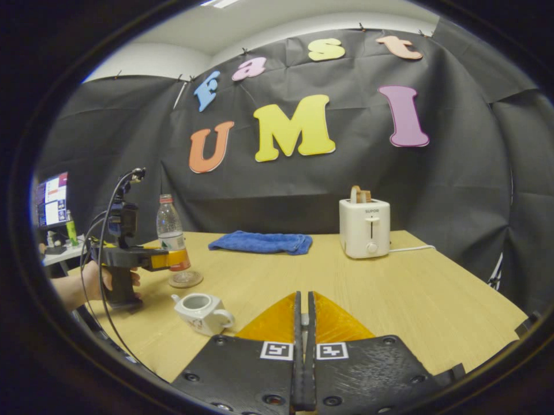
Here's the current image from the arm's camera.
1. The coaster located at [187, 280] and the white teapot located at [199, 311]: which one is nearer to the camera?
Pretty sure it's the white teapot.
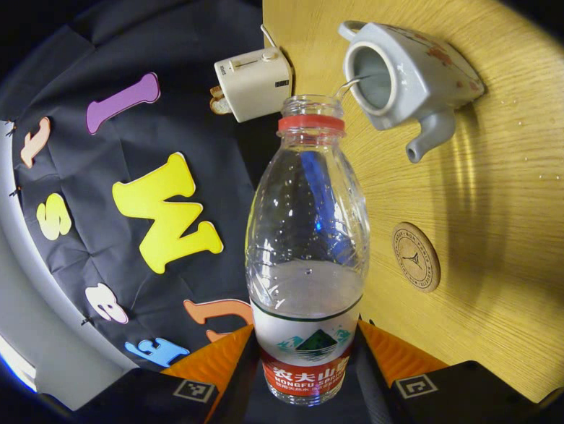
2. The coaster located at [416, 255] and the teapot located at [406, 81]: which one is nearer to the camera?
Pretty sure it's the teapot.
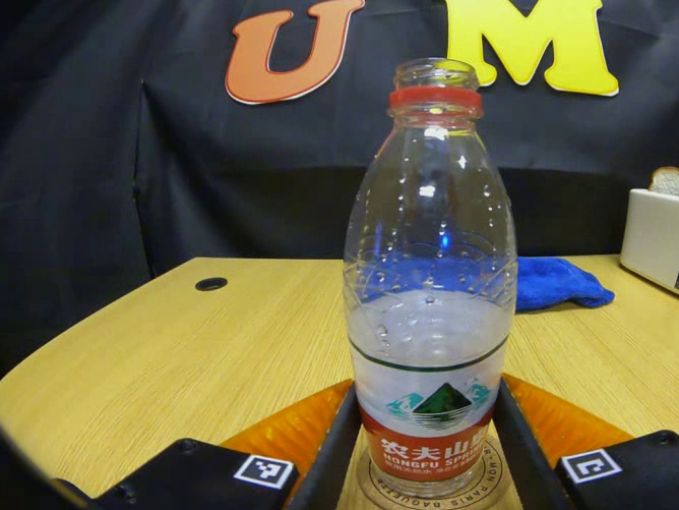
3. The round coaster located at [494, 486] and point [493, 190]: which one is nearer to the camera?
Pretty sure it's point [493, 190].
